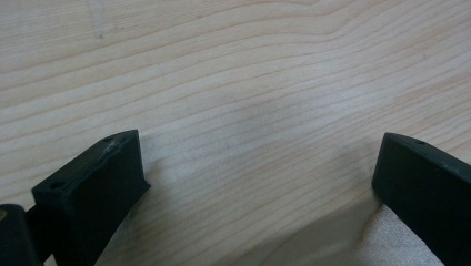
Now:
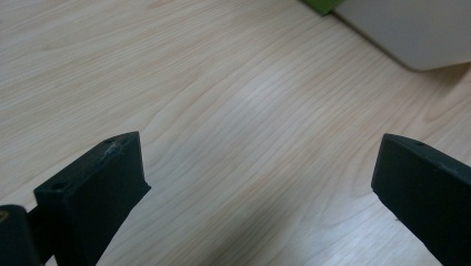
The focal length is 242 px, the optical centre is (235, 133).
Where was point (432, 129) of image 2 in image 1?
out of view
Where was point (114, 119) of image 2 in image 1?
out of view
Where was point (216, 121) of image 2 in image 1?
[401, 11]
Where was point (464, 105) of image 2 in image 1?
out of view
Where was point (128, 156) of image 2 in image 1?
on the gripper
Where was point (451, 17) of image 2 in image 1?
out of view
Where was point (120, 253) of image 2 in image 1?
[288, 103]
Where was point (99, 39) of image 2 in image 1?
out of view
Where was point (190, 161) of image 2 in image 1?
[370, 40]
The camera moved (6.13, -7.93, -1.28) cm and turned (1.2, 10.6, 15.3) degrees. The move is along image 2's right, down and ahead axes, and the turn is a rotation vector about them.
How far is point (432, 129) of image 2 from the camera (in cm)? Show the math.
Match in image 1: out of view, so can't triangulate
Depth ≈ 17.5 cm
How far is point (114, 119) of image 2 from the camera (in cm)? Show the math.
Match in image 1: out of view, so can't triangulate
Depth ≈ 16.4 cm
